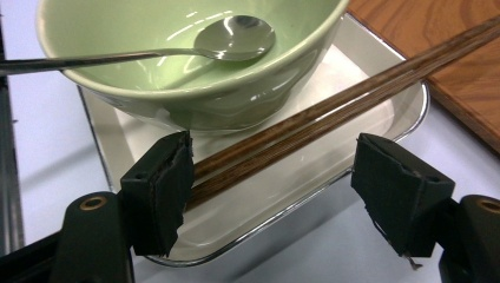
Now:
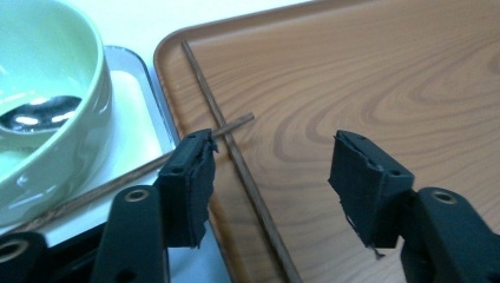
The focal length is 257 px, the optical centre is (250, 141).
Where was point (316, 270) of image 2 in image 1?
out of view
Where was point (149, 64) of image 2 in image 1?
out of view
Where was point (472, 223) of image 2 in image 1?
on the gripper
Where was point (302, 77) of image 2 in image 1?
out of view
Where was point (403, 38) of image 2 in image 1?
out of view
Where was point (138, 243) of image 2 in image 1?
on the gripper
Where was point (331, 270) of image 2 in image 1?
out of view
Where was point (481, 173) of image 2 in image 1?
out of view
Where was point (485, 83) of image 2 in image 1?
out of view
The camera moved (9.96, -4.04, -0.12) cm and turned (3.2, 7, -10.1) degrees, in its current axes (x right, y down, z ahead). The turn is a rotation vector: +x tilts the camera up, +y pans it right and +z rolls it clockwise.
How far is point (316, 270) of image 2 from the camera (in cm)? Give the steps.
Match in image 1: out of view, so can't triangulate
Depth by eye ≈ 13.3 cm
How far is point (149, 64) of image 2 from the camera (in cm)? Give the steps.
Match in image 1: out of view, so can't triangulate
Depth by eye ≈ 19.9 cm
